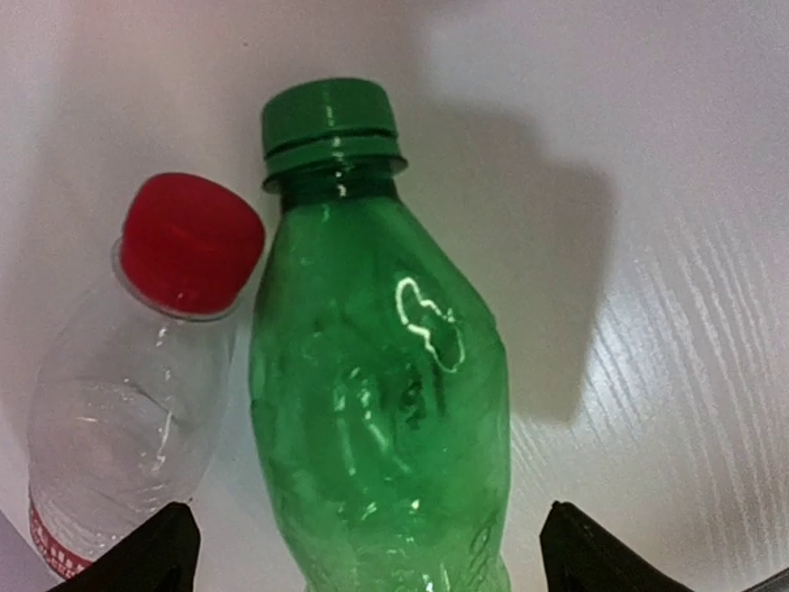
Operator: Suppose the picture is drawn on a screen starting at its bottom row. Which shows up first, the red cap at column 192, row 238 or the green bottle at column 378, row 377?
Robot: the green bottle
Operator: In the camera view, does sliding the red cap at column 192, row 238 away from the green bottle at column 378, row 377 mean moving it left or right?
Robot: left
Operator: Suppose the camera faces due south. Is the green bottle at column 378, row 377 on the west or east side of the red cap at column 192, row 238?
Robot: west
